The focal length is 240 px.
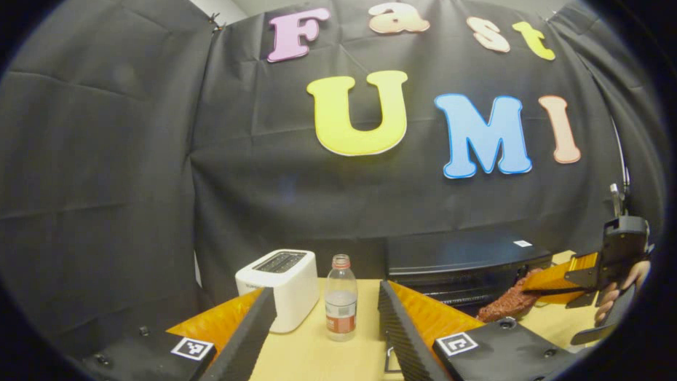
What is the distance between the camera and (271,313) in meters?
0.127

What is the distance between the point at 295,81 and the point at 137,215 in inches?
31.03

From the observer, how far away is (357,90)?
0.759 m

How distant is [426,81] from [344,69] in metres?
0.313

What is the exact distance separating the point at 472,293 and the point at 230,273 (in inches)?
33.70

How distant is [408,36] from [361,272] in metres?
1.064

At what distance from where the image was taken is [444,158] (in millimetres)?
706

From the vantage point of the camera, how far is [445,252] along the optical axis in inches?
17.62

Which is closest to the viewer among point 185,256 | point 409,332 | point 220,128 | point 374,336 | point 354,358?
point 409,332

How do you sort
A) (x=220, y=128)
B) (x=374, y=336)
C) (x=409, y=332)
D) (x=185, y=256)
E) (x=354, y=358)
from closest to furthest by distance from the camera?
(x=409, y=332) < (x=354, y=358) < (x=374, y=336) < (x=185, y=256) < (x=220, y=128)

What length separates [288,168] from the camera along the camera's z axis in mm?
775

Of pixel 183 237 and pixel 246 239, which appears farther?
pixel 246 239

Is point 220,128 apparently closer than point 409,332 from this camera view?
No

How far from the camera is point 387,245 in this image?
0.543 m

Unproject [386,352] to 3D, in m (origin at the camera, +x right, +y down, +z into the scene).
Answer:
(0.108, 0.378, 0.360)

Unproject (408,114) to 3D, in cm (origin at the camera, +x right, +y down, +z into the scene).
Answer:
(24.0, -29.1, 72.9)

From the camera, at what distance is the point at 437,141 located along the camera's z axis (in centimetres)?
71.0

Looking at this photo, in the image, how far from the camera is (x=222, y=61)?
0.862 m

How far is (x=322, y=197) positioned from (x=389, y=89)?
48.5 cm

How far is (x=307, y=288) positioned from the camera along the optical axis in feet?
1.760

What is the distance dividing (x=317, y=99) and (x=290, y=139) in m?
0.193

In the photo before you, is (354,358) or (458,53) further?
(458,53)

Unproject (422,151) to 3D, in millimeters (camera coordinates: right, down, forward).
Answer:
(277, -141, 719)
